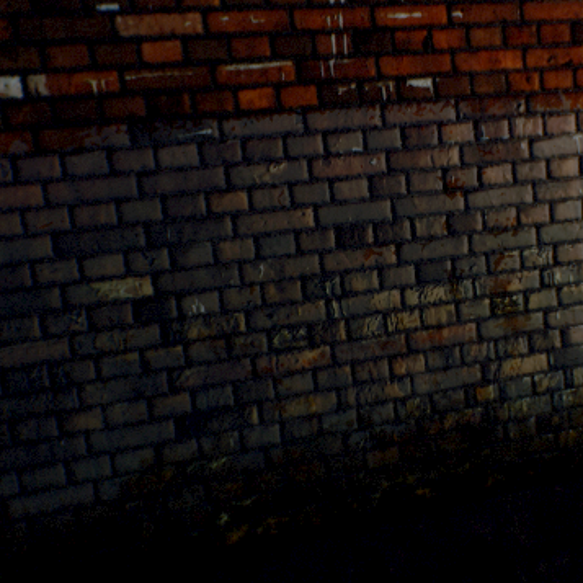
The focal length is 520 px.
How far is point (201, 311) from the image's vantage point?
6.83 feet

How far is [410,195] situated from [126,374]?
129 centimetres

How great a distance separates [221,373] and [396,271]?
794 mm

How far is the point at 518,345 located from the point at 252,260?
118cm

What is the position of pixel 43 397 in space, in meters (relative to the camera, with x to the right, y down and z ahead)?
(-0.88, 0.38, 2.09)

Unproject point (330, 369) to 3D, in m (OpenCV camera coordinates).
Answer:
(0.17, 0.32, 2.12)

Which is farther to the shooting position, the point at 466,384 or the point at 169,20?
the point at 466,384

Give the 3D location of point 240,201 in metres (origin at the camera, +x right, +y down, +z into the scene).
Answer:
(-0.18, -0.34, 2.04)

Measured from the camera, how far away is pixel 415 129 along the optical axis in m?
2.04

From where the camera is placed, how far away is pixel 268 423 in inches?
83.9

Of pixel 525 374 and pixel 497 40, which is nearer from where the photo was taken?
pixel 497 40

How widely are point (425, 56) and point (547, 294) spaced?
1.13m

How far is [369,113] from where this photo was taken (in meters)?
2.02

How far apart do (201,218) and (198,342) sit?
0.47 metres

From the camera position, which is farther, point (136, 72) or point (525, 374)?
point (525, 374)

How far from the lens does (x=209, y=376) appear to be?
6.91 feet

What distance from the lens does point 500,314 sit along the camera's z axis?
83.9 inches

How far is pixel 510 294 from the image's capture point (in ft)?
6.97

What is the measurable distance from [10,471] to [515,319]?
2.03 metres

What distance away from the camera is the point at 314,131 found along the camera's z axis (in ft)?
6.64

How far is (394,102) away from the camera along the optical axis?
2.02 m
